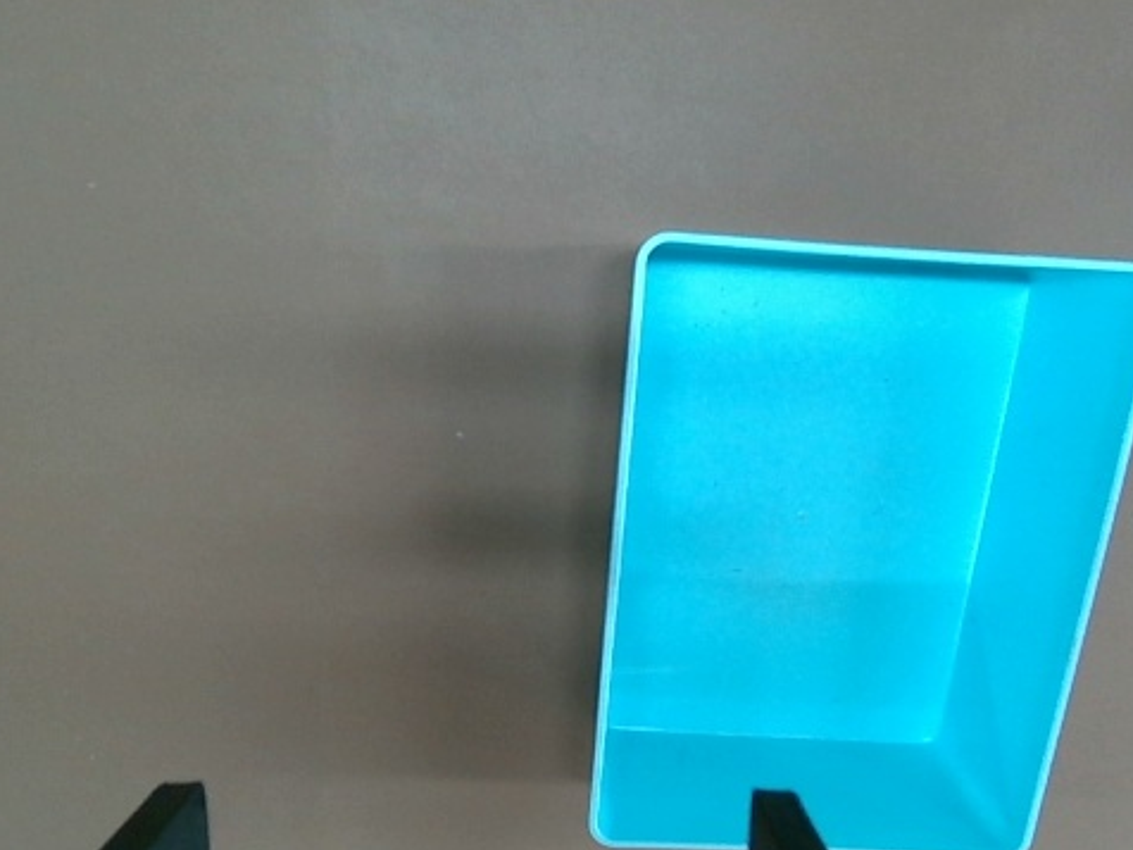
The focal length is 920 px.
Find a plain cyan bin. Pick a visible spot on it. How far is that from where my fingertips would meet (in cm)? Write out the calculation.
Where the fingertips would meet: at (487, 813), depth: about 16.4 cm
Plain cyan bin: at (879, 436), depth: about 53.1 cm
Forward = object depth - fingertip depth = 53.1 - 16.4 = 36.7 cm
Right of the fingertips: about 20.2 cm
Down from the fingertips: about -8.3 cm
Straight-line distance = sqrt(forward^2 + right^2 + down^2) = sqrt(36.7^2 + 20.2^2 + (-8.3)^2) = 42.7 cm
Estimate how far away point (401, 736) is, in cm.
58.6
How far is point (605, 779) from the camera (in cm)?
53.8
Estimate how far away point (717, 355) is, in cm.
51.7
